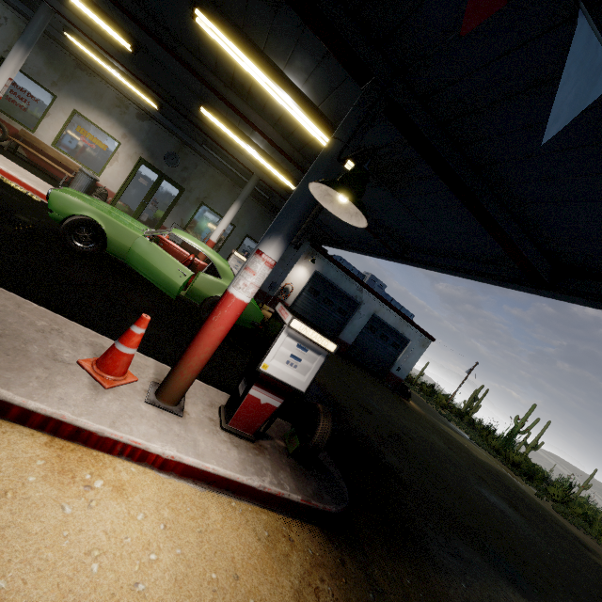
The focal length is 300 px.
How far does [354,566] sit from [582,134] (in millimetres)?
4458

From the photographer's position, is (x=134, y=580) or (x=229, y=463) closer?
(x=134, y=580)

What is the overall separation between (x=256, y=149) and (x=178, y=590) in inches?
318

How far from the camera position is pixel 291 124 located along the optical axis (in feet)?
17.8

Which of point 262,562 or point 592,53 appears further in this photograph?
point 262,562

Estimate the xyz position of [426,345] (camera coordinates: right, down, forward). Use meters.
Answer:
(8.22, 2.92, 19.70)

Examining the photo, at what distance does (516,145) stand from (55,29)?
14647 millimetres

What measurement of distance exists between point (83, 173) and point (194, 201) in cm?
387

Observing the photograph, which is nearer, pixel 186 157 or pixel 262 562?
pixel 262 562

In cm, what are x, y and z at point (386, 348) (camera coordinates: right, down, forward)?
(538, 300, 1902)

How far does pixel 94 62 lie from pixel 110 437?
13.8 metres

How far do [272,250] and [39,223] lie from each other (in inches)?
238

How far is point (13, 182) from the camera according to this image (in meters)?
7.48

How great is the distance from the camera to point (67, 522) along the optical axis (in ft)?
6.06

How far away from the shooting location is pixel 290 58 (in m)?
3.80

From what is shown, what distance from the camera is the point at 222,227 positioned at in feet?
31.9

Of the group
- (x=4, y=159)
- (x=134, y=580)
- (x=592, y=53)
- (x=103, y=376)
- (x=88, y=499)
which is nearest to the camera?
(x=592, y=53)

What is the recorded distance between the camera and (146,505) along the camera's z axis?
227 centimetres

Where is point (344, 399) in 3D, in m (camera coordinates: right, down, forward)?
(1.32, 2.97, 9.09)

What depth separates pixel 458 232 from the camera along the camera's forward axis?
5086 mm

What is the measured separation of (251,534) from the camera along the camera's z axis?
2658mm

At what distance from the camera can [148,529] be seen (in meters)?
2.12

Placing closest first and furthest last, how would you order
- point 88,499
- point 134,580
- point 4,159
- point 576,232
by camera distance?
point 134,580, point 88,499, point 576,232, point 4,159
